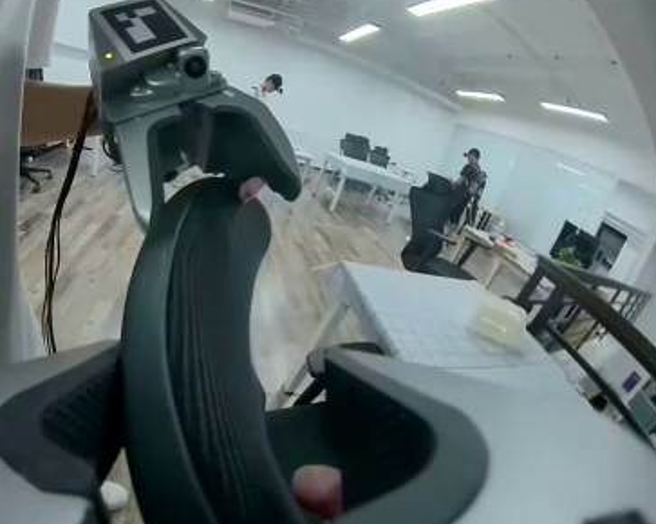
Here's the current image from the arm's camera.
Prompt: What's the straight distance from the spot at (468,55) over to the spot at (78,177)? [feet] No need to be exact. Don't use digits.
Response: Twenty-six feet.

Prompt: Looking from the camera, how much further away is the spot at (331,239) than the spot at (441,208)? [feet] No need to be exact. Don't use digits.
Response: Three feet.

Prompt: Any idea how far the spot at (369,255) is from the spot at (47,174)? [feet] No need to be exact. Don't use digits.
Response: Fourteen feet.

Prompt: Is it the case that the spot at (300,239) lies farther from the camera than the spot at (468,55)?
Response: No.

